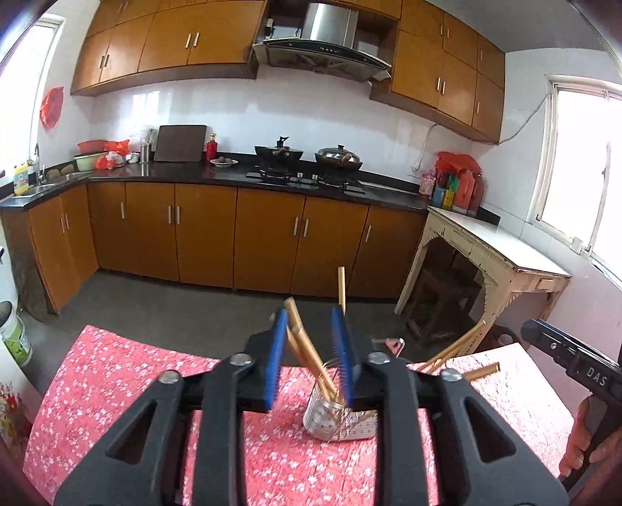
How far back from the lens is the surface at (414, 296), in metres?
1.440 metres

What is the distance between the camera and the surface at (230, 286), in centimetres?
151.8 centimetres

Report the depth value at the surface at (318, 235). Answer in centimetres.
141.6 centimetres

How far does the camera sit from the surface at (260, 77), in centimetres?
141.8 centimetres

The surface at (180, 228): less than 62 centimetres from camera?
no

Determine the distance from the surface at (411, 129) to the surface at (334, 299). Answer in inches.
59.8 inches

